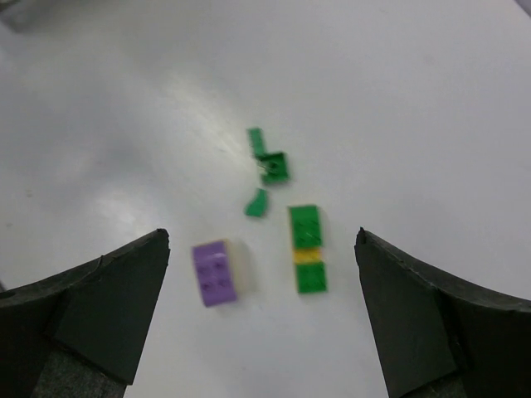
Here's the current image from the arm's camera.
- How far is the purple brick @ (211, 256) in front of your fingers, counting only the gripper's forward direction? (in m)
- Roughly 0.076 meters ahead of the tips.
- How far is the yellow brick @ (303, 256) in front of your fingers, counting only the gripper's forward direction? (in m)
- Roughly 0.100 meters ahead of the tips.
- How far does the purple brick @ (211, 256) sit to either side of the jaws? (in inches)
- Approximately 2.1 inches left.
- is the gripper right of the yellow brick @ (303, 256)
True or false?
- False
